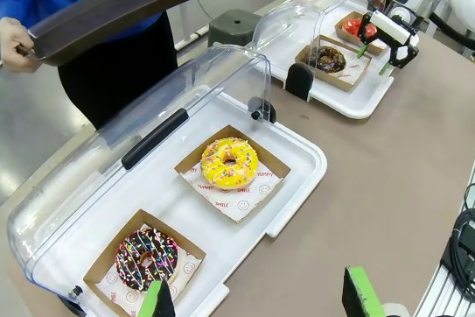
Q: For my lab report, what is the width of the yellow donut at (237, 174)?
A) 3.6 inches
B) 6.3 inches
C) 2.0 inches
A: A
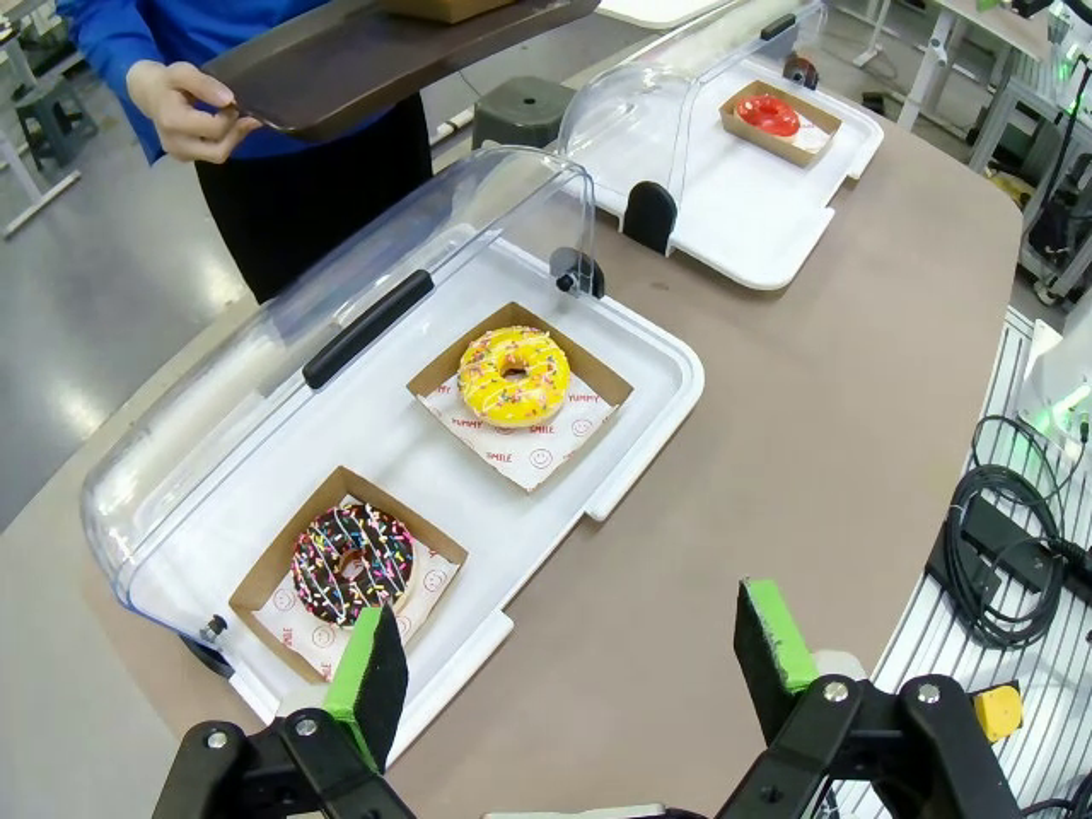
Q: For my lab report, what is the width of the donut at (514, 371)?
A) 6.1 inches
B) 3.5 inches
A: B
